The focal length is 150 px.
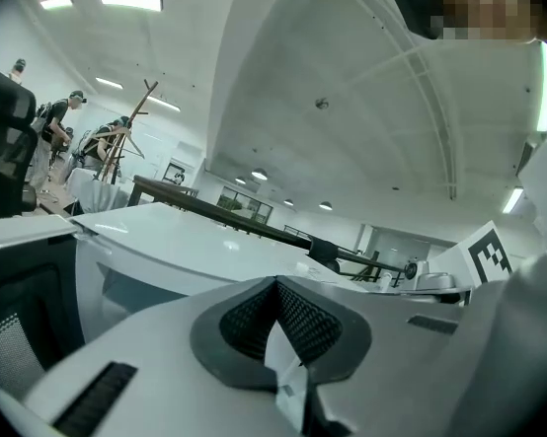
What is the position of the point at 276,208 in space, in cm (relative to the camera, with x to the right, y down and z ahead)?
(14.0, -39.7, 597.8)

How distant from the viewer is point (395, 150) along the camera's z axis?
7.477 feet

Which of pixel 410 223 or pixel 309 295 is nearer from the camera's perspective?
pixel 309 295

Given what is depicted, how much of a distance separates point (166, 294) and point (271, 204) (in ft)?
19.11

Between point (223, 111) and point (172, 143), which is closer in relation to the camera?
point (223, 111)

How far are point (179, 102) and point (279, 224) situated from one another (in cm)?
534.7

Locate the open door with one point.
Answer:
(13, 292)

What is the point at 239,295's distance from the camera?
0.08 meters

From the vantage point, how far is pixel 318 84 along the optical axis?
5.465 feet

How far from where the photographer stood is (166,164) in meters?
3.74

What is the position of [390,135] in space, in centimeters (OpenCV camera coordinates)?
(210.5, -144.3, 203.0)

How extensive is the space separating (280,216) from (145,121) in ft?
19.63

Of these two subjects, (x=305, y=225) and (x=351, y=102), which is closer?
(x=351, y=102)

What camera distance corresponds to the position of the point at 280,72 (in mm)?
1646

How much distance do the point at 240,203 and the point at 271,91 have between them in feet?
13.68

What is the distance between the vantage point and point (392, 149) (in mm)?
2293

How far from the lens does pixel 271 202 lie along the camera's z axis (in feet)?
19.40

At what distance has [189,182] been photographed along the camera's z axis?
4340mm
